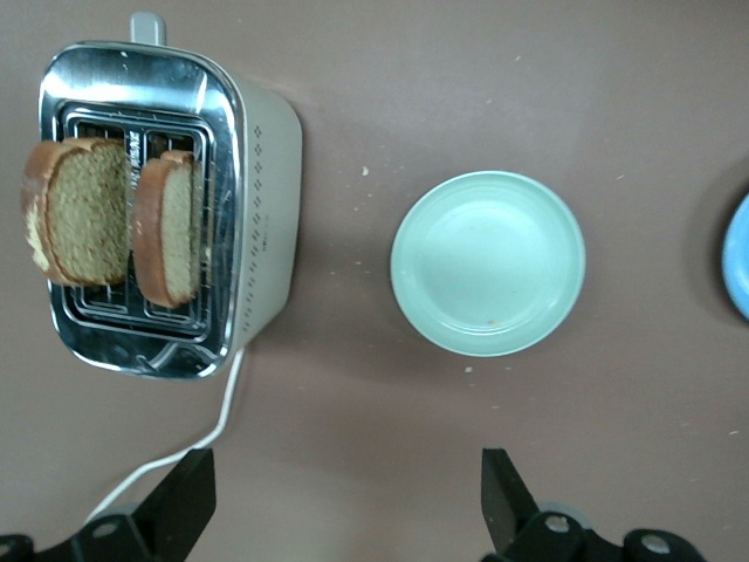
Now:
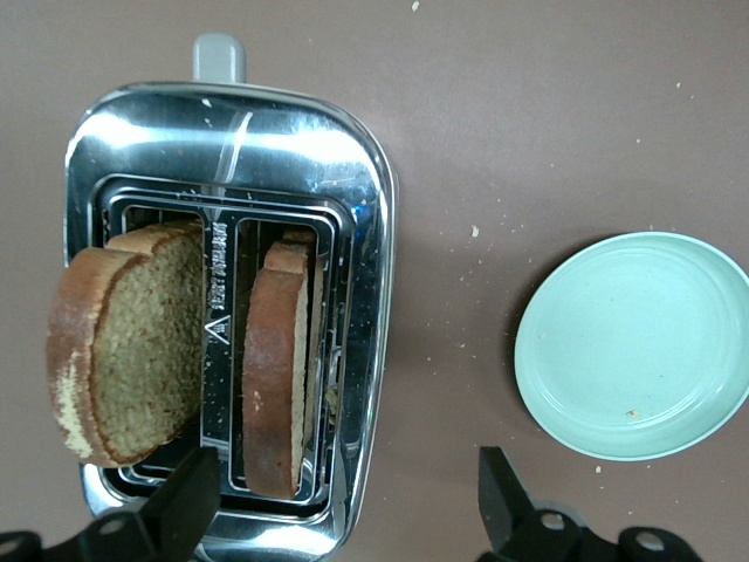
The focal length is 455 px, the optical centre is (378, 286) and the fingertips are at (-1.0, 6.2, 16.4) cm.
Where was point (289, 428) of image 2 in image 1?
[160, 249]
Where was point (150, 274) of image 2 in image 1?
[89, 162]
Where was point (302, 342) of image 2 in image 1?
[183, 208]
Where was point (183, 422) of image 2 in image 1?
[119, 275]
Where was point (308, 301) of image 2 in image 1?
[190, 186]
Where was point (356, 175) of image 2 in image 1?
[215, 101]
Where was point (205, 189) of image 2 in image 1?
[127, 111]
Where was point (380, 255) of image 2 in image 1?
[232, 155]
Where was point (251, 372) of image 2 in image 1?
[136, 211]
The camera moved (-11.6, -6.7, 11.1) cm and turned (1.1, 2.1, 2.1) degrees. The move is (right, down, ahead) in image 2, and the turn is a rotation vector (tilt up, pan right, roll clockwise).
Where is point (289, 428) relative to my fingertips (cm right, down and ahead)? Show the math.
In image 1: (160, 249)
Lens distortion: small
Corrected for the turn = (160, 249) rotated by (-1.1, -2.1, -2.1) degrees = (138, 266)
Disparity in y = 266 − 428 = -162 px
Pixels from centre = 266 − 286 = -20 px
Depth = (focal length × move down − pixels from centre × move ahead) / disparity = (455 × (-6.7) − (-20) × 11.1) / (-162) = (-3048.5 − (-222)) / (-162) = -2826.5 / (-162) = 17.4 cm
Right of the camera = (x − centre x) × depth / focal length = (289 − 378) × 17.4 / 455 = -3.4 cm
Down from the camera = (y − centre y) × depth / focal length = (428 − 286) × 17.4 / 455 = 5.4 cm
From the fingertips = (right, down, depth) − fingertips = (-3.4, 5.4, 17.4) − (-1.0, 6.2, 16.4) = (-2.4, -0.8, 1.0) cm
Between the fingers? maybe
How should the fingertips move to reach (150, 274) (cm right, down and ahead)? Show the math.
In image 1: (89, 162)
Lens distortion: small
Corrected for the turn = (89, 162) rotated by (-1.1, -2.1, -2.1) degrees = (62, 180)
Disparity in y = 180 − 274 = -94 px
Pixels from centre = 180 − 286 = -106 px
Depth = (focal length × move down − pixels from centre × move ahead) / disparity = (455 × (-6.7) − (-106) × 11.1) / (-94) = (-3048.5 − (-1176.6)) / (-94) = -1871.9 / (-94) = 19.9 cm
Right of the camera = (x − centre x) × depth / focal length = (150 − 378) × 19.9 / 455 = -10.0 cm
Down from the camera = (y − centre y) × depth / focal length = (274 − 286) × 19.9 / 455 = -0.5 cm
From the fingertips = (right, down, depth) − fingertips = (-10.0, -0.5, 19.9) − (-1.0, 6.2, 16.4) = (-9.0, -6.7, 3.5) cm
Between the fingers? no
